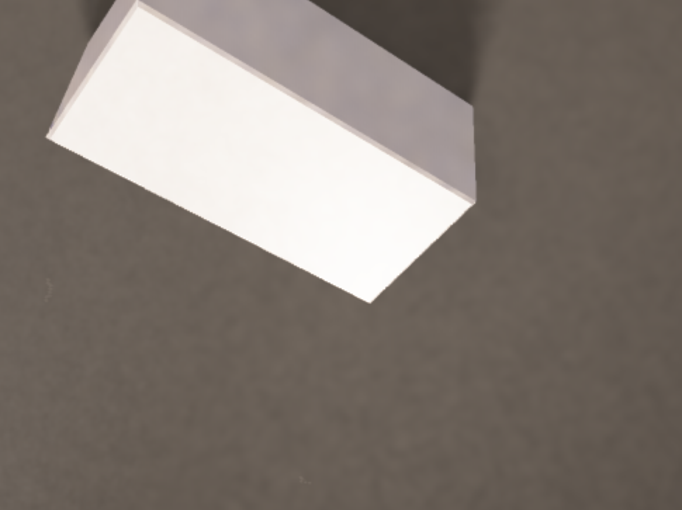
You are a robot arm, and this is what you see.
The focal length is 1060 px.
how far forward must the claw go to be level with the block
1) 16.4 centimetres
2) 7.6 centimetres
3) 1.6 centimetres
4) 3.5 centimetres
4

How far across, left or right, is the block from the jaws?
0.5 centimetres left

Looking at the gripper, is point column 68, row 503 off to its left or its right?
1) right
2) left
2

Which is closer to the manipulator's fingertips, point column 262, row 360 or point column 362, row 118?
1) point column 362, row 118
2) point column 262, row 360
1

